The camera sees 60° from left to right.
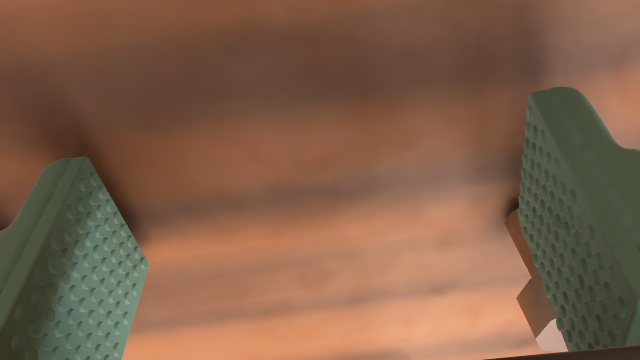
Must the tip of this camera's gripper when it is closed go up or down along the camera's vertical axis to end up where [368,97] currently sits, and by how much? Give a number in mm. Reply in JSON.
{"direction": "up", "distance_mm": 21}

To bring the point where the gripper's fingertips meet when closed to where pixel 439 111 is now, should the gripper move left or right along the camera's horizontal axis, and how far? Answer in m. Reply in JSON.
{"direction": "right", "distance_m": 0.029}

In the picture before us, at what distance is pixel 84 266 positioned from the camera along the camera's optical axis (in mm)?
117

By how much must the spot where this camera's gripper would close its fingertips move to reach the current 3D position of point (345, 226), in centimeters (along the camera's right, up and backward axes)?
(0.8, -1.1, -2.1)

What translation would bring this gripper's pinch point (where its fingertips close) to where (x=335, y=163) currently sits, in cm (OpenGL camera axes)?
(0.5, 0.6, -0.7)

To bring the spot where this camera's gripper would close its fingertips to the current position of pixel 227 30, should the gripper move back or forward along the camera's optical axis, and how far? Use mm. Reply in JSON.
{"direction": "back", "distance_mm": 18}

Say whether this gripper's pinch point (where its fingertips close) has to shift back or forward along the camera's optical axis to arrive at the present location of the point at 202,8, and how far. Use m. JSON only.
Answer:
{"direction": "back", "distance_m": 0.021}

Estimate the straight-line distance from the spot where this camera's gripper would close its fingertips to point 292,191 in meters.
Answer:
0.013

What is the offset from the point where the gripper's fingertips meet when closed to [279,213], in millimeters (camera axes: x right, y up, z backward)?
(-9, -7, -17)

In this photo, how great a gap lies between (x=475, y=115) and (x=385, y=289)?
0.065 metres

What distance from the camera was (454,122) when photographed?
13.2cm

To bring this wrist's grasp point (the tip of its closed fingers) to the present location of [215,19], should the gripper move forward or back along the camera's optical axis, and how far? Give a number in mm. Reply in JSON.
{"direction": "back", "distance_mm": 19}

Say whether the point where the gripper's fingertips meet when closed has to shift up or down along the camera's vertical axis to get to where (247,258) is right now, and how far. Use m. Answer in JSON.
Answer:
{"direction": "down", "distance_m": 0.020}

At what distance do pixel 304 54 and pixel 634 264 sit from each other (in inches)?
2.86

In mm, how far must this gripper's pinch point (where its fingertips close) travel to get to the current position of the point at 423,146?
29

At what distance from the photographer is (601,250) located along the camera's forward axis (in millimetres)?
86

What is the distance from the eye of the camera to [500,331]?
190mm

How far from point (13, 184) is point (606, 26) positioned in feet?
0.460

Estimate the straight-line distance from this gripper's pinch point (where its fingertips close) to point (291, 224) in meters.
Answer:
0.023

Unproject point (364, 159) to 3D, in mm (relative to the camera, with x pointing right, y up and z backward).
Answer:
(11, 5, -138)
